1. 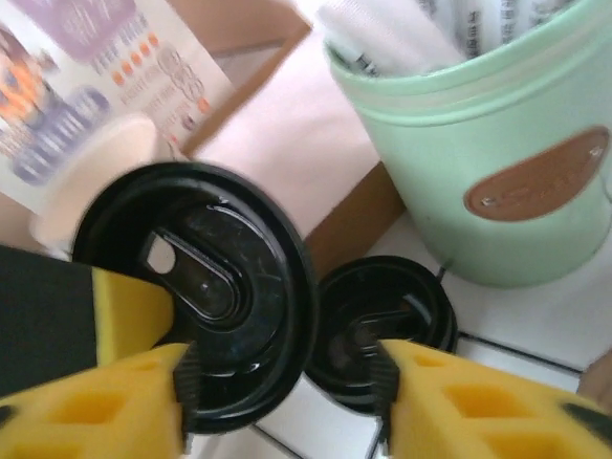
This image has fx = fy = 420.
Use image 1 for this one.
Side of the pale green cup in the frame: right.
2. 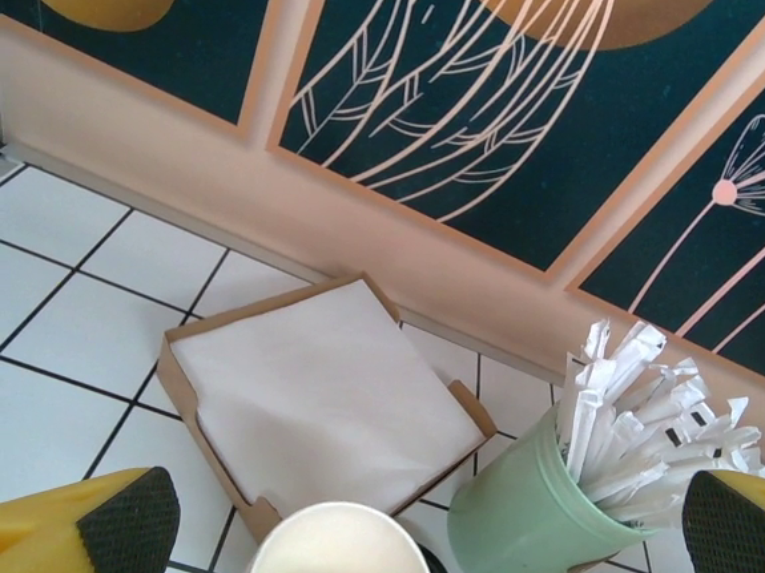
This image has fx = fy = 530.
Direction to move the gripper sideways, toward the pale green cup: right.
